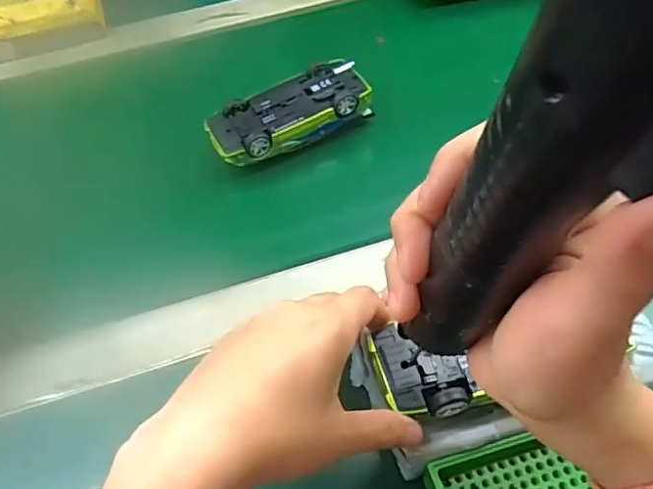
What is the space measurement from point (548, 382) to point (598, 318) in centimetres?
3.3

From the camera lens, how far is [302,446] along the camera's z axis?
0.761ft

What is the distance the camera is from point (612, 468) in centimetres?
19.5

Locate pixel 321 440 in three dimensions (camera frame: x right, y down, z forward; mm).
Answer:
(-2, 82, 238)

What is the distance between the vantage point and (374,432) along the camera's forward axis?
26.1 cm

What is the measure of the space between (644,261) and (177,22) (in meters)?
0.539

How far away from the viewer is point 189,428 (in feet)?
0.710

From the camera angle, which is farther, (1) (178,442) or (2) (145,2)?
(2) (145,2)

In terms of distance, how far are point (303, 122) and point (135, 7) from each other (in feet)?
1.156

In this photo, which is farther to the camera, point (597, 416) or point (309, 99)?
point (309, 99)

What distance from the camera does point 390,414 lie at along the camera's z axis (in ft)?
0.909

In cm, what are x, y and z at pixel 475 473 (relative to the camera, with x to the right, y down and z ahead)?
(7.6, 11.8, 29.6)

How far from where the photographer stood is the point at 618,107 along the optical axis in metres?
0.119

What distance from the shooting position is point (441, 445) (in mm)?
292

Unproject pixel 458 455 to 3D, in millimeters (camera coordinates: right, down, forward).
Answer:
(67, 107, 292)

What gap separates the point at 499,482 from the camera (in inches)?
11.58

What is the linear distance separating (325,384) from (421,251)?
82mm

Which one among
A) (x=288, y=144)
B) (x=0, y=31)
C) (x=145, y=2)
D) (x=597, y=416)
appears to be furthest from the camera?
(x=145, y=2)

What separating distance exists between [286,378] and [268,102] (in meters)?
0.276

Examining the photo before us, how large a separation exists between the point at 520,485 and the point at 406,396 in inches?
2.92

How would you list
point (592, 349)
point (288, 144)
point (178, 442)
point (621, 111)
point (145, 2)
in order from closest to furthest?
point (621, 111) < point (592, 349) < point (178, 442) < point (288, 144) < point (145, 2)

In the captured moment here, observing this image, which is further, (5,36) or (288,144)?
(5,36)

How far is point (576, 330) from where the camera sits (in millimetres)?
157
